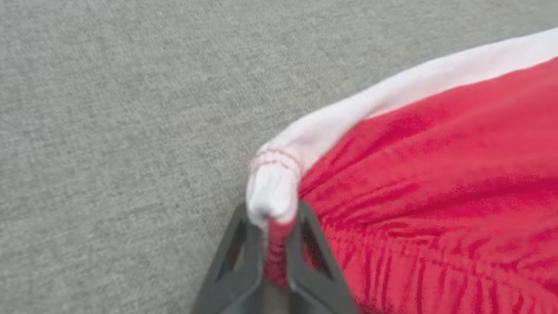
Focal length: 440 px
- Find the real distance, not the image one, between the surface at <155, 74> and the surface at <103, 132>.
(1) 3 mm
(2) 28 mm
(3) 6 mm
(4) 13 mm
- 2
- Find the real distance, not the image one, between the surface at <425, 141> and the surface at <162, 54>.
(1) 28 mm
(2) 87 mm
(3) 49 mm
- 2
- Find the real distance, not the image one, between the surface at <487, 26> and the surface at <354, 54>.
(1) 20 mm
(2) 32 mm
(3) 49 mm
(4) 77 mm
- 4
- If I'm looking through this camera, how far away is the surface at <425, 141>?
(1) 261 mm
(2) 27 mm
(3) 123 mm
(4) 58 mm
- 3
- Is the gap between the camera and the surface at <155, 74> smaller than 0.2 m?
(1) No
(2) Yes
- 2
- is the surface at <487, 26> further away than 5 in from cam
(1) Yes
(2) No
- 1
